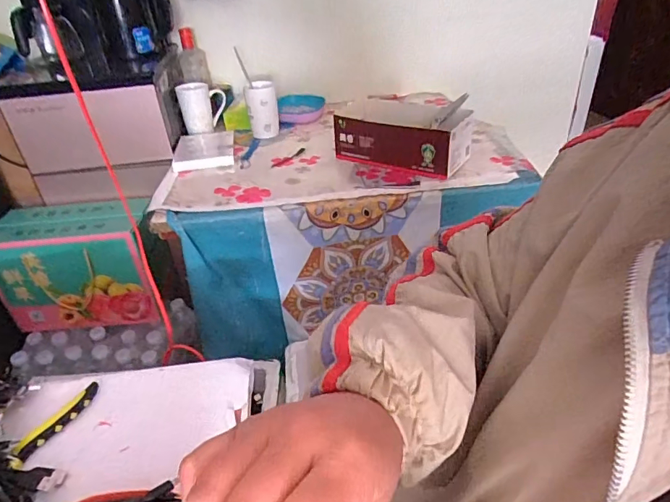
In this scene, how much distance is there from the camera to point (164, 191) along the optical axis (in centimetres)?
91.2

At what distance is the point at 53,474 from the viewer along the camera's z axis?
42.6 cm

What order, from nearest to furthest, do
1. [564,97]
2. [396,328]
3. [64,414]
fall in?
[396,328] → [64,414] → [564,97]

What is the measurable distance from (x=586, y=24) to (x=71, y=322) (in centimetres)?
164.8

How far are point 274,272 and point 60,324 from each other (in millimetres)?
528

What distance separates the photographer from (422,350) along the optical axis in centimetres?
26.6

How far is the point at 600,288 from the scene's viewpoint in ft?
0.730

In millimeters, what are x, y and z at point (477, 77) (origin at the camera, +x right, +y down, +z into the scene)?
(408, -496, 1303)

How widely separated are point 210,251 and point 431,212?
0.407m

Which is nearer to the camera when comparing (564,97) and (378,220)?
(378,220)

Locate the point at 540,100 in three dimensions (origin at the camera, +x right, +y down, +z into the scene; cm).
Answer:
(68.0, -49.6, 150.9)

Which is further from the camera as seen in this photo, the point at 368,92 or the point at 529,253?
the point at 368,92

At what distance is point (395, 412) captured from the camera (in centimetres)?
24.4

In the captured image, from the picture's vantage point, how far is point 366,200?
81.5cm

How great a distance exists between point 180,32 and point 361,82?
487 mm

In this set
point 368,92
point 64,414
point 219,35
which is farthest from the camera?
point 368,92

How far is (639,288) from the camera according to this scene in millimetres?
187

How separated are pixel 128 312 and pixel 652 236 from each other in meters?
1.007

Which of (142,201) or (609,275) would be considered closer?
(609,275)

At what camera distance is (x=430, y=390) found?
25.6 cm

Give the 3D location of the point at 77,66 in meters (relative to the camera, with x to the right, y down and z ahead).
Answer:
(-0.571, -0.411, 1.014)

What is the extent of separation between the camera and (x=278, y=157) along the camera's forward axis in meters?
0.985

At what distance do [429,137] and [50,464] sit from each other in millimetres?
714
